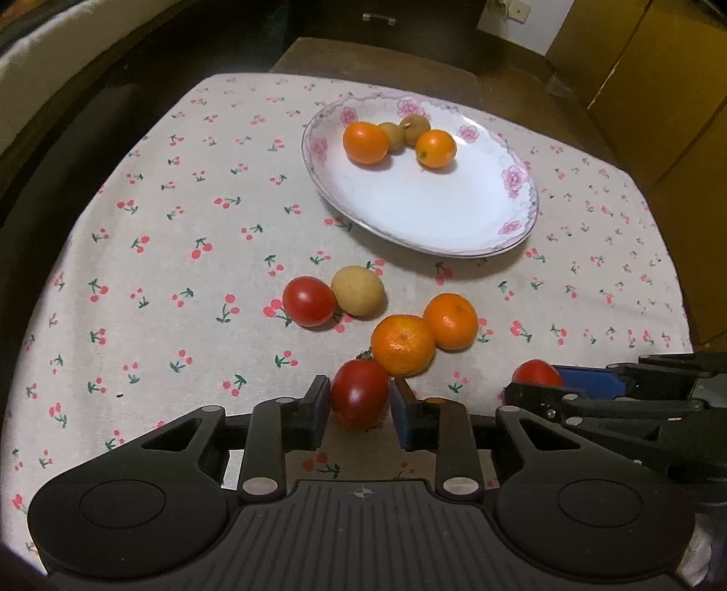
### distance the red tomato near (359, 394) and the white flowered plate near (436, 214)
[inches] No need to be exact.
6 in

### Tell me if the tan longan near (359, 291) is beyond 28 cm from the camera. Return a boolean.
false

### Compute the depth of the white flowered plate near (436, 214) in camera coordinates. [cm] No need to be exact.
25 cm

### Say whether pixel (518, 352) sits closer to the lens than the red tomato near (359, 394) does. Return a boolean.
false

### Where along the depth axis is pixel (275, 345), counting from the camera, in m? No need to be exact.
0.19 m

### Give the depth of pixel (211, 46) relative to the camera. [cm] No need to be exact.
40 cm

